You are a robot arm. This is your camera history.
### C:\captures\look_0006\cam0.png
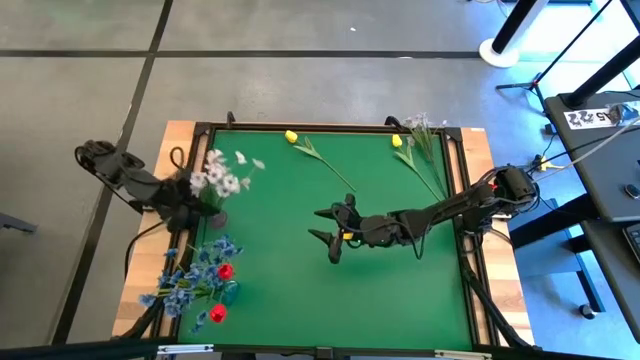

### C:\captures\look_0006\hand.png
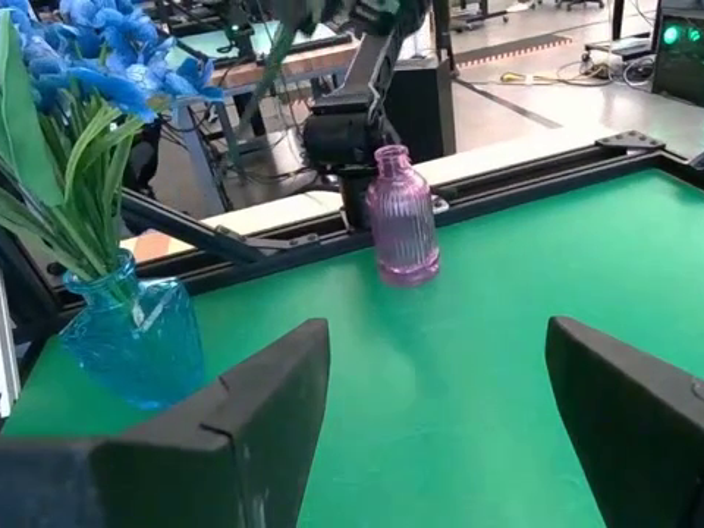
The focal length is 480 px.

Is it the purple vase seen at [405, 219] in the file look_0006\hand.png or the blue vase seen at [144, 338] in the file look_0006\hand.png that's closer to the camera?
the blue vase
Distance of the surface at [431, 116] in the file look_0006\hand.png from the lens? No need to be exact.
2432 mm
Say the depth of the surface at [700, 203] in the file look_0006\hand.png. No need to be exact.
476 mm
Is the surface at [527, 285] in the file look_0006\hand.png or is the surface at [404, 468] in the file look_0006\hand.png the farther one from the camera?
the surface at [527, 285] in the file look_0006\hand.png
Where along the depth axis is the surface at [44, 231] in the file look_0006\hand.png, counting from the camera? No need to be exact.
307 mm
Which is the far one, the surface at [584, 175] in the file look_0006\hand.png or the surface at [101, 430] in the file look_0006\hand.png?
the surface at [584, 175] in the file look_0006\hand.png
